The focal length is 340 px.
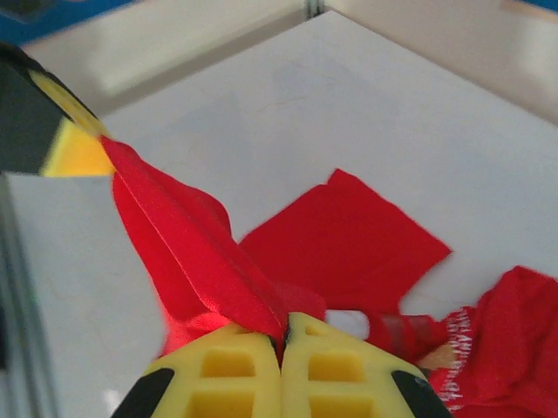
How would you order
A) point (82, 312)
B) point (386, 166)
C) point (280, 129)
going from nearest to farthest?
point (82, 312)
point (386, 166)
point (280, 129)

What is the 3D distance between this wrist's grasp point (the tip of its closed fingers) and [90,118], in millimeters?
194

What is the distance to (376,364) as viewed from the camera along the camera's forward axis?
0.215ft

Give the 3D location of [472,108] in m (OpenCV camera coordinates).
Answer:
(0.297, -0.154, 0.518)

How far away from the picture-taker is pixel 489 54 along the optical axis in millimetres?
510

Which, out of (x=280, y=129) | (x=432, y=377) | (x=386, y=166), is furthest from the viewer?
(x=280, y=129)

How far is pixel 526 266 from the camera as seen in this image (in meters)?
0.37

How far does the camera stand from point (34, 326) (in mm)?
397

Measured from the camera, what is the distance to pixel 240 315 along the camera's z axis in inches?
3.00

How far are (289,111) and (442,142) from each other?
0.24m

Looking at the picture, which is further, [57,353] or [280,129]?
[280,129]

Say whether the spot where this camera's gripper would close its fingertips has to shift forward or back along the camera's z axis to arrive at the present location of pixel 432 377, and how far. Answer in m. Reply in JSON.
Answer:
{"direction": "forward", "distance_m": 0.175}

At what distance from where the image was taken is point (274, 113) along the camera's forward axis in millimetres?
566

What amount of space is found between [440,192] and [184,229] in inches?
16.68

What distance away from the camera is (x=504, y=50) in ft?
1.61

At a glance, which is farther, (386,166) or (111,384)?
(386,166)

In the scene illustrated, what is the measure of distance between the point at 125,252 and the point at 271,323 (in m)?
0.42

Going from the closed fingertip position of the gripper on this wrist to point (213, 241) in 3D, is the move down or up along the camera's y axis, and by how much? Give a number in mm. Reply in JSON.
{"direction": "up", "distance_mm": 25}

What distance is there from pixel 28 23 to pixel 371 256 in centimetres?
60.5

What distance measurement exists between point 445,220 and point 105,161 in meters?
0.38

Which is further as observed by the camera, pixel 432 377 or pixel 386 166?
pixel 386 166

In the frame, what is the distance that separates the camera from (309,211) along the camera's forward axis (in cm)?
44.3

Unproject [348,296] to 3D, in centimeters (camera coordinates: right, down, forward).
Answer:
(7.4, 9.1, 35.5)

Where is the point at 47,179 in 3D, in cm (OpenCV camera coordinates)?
(-36.6, -4.7, 54.0)

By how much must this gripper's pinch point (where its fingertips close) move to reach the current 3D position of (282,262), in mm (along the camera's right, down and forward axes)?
(4, 29, 310)

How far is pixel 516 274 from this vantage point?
342 mm

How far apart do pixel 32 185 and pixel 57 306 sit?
0.770 feet
